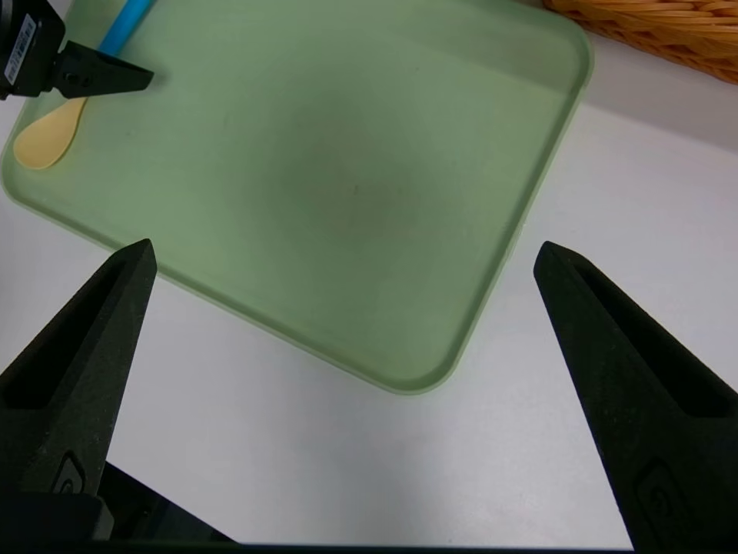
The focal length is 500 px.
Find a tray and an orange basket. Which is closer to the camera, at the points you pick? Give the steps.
Tray: at (322, 160), depth ≈ 35.3 cm
Orange basket: at (722, 37), depth ≈ 23.8 cm
Compare the depths: 23.8 < 35.3
Closer to the camera: orange basket
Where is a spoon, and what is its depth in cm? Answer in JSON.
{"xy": [41, 143], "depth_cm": 39.4}
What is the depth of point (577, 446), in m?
0.305
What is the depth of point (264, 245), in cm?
35.5
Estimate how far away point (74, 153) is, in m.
0.393
